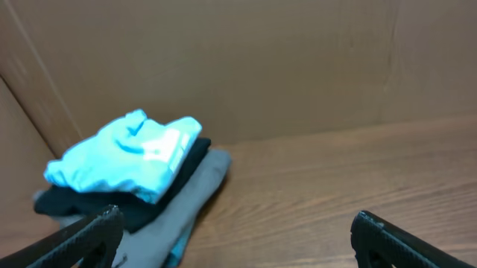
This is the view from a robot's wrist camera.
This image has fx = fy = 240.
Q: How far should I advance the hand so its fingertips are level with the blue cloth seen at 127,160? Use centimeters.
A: About 25.6cm, forward only.
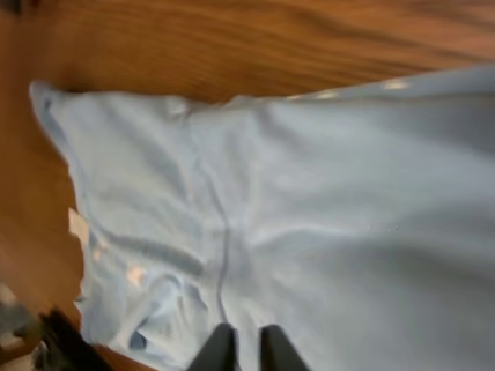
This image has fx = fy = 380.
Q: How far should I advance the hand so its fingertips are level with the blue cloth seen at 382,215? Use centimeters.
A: About 8.7cm, forward only.
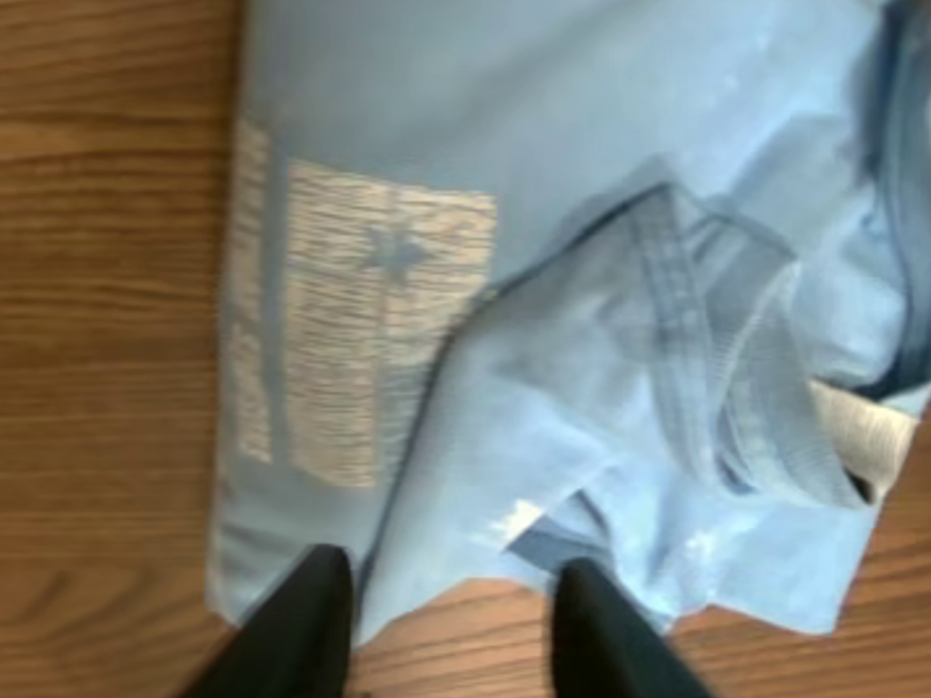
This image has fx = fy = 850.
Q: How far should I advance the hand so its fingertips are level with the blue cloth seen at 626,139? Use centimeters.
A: About 13.4cm, forward only.
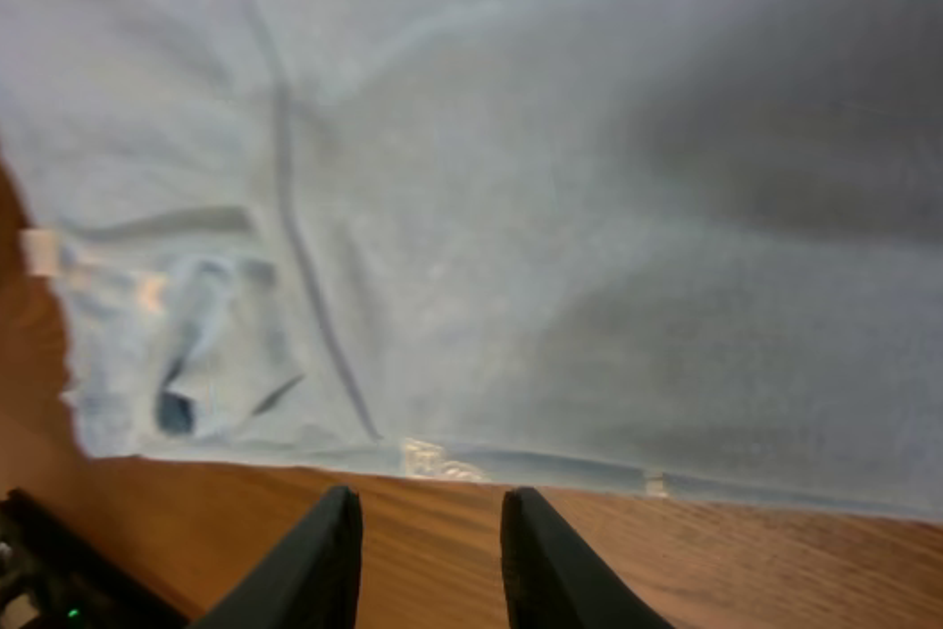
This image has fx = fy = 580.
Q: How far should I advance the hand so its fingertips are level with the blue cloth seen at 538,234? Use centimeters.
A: About 9.1cm, forward only.
